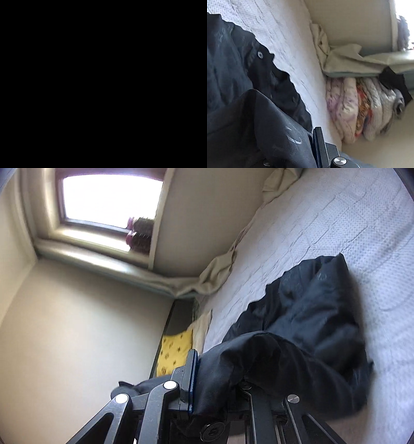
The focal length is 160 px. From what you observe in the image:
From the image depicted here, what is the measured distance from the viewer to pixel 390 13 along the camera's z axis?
2.627 feet

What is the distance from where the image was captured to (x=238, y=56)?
0.251 metres

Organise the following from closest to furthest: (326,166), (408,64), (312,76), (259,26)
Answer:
(326,166) < (259,26) < (312,76) < (408,64)

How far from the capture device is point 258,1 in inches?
15.47

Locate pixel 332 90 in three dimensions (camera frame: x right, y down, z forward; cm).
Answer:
(14.2, 4.0, 96.7)

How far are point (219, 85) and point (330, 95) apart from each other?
796mm

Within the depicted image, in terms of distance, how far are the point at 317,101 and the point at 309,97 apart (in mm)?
107

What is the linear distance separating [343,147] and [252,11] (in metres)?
1.249

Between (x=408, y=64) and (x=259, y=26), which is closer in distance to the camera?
(x=259, y=26)

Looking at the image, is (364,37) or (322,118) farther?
(364,37)

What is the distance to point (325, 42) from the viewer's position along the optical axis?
0.968m

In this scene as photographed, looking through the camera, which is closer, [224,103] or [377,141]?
[224,103]

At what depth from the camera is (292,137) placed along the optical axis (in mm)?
82

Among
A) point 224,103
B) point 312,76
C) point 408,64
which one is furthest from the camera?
point 408,64

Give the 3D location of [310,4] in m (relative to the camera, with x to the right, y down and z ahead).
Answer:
(0.003, -0.475, 0.841)

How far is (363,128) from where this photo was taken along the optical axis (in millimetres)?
1160

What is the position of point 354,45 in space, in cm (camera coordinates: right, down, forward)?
(29.6, -26.2, 98.2)

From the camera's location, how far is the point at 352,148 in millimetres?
1232

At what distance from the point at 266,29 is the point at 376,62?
2.486 feet

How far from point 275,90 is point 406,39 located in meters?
0.960

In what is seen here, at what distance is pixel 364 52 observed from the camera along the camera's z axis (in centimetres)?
105.4

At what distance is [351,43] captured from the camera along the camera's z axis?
101.6 cm

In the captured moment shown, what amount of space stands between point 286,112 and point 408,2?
1.119 metres
